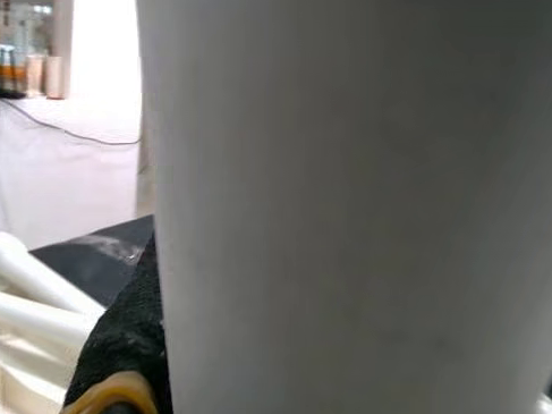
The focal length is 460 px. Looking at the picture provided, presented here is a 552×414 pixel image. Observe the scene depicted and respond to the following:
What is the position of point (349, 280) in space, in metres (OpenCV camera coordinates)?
(0.009, 0.009, 0.056)

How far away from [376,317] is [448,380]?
0.045ft

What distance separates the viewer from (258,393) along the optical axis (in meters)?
0.065

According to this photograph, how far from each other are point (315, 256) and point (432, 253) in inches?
0.52

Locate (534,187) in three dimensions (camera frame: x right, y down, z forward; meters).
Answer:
(0.028, -0.002, 0.052)

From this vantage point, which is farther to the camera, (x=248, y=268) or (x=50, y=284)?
(x=50, y=284)

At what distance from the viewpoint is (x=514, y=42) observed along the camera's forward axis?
0.158ft

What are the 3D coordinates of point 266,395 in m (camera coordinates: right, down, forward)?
(-0.001, 0.026, 0.065)

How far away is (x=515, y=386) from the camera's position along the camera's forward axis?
2.53 inches

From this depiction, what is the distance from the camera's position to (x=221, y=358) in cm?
6.4

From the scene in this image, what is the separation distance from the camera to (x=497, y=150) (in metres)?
0.051

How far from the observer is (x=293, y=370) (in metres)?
0.062

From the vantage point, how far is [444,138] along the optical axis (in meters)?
0.050

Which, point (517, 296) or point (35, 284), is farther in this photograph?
point (35, 284)

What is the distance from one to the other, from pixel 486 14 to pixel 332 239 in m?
0.029

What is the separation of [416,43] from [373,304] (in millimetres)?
30

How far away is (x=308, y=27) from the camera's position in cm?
4.8

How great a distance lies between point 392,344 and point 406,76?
0.033 metres

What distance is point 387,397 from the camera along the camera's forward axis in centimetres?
6.3

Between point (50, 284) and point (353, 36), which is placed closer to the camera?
point (353, 36)
